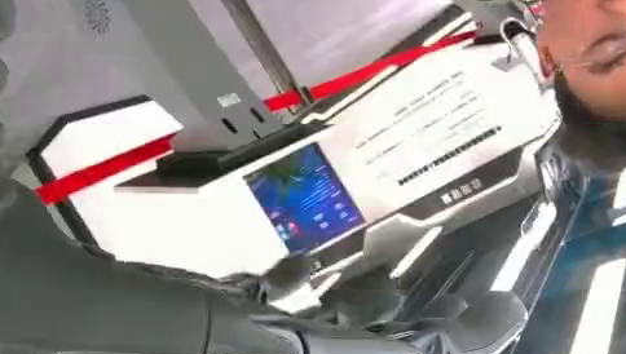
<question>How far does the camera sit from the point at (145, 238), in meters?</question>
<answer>3.601 m.</answer>
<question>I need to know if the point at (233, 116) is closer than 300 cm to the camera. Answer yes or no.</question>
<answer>Yes.</answer>
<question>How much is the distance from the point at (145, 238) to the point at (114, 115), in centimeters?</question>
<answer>79.6 cm.</answer>
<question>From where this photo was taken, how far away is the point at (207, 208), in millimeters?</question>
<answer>3948 mm.</answer>
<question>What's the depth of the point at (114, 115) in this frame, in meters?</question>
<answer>3.672 m.</answer>
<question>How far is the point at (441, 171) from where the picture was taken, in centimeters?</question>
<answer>626.0 cm.</answer>
